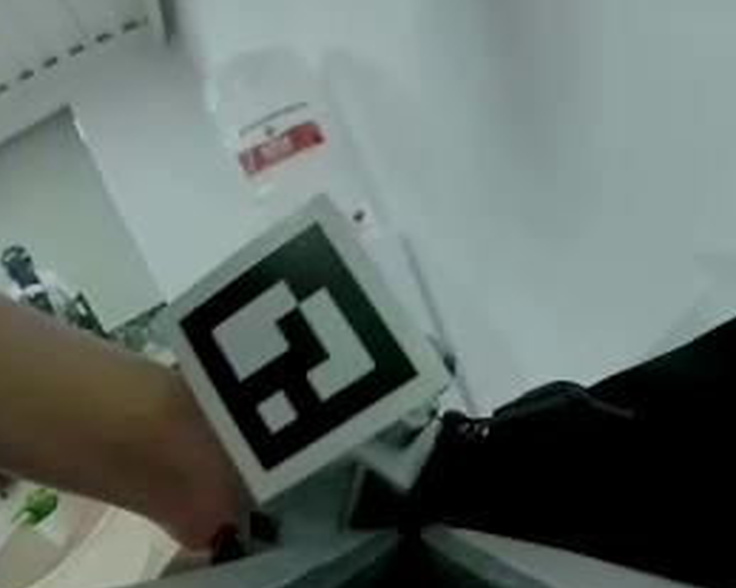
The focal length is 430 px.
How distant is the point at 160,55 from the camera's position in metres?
3.33

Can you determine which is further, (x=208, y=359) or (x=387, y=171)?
(x=387, y=171)

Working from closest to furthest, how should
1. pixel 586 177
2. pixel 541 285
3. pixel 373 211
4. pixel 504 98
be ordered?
pixel 586 177, pixel 504 98, pixel 541 285, pixel 373 211

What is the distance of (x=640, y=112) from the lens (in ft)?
1.18

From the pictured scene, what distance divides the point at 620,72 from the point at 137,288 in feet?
13.29

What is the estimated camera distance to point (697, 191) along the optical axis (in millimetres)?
340

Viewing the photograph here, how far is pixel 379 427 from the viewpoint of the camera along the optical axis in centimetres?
10.5

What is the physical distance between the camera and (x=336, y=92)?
100.6 cm

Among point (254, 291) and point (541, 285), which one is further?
point (541, 285)

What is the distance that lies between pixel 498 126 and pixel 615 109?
19.7cm

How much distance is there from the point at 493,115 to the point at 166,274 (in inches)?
140.27

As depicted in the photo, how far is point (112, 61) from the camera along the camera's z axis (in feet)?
10.71

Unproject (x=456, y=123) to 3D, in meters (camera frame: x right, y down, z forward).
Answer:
(0.136, -0.273, 0.650)

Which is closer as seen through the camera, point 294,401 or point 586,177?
point 294,401

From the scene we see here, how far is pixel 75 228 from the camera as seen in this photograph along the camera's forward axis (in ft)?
11.45

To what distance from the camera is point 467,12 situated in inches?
19.80

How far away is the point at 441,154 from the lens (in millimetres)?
731

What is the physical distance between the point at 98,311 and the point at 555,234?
410.0 centimetres

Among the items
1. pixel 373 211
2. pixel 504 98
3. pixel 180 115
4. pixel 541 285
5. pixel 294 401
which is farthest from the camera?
pixel 180 115

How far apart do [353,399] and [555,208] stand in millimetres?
525

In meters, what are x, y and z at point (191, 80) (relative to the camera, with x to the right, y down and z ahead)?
(-1.527, -1.810, 3.395)

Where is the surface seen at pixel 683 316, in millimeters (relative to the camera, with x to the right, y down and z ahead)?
(361, 25, 417)

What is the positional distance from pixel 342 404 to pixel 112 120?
4179 millimetres
